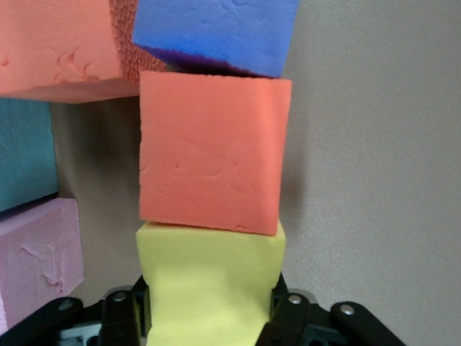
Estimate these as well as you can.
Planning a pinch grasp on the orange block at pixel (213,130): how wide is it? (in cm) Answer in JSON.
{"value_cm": 5.3}
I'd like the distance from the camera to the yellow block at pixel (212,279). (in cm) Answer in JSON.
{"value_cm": 11.6}
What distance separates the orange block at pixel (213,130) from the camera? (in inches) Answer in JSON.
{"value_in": 4.0}
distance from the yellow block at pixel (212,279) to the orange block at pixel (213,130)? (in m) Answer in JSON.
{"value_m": 0.062}
